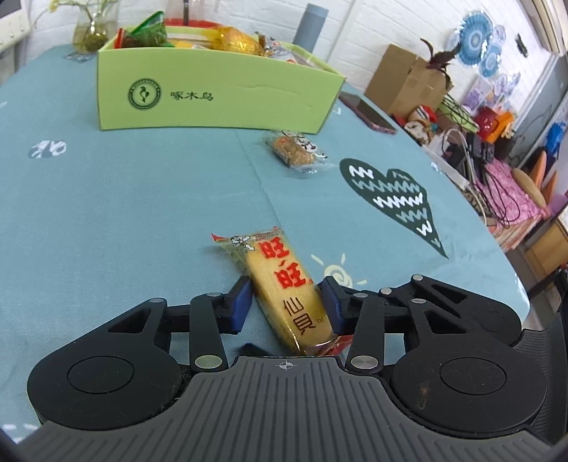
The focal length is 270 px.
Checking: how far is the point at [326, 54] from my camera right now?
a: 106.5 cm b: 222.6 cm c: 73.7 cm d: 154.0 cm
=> c: 73.7 cm
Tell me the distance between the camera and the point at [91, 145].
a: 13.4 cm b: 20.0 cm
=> b: 20.0 cm
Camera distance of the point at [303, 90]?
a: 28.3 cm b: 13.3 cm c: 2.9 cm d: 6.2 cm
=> a: 28.3 cm
